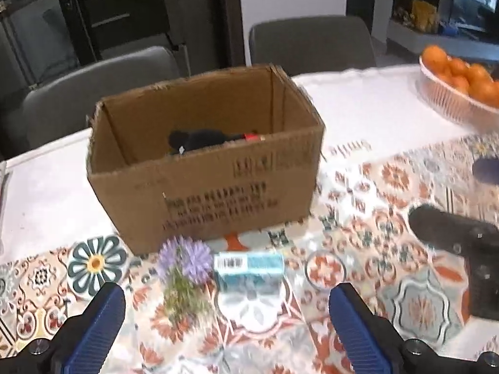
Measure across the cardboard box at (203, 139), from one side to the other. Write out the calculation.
Real size ≈ 20.0 cm
Opposite edges: (190, 78), (223, 235)
Size in pixels = sqrt((223 - 190)^2 + (235 - 78)^2) = 160 px
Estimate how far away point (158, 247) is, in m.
0.362
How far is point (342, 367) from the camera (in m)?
0.263
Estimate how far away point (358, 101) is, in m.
0.549
